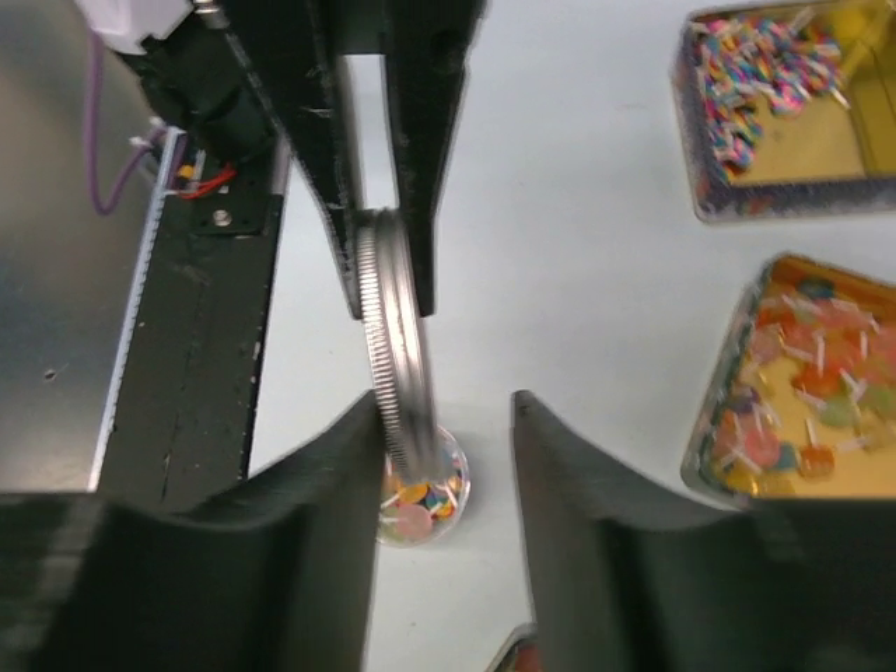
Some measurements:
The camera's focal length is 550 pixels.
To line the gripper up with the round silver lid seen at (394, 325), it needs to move 1.2 centimetres to the left.
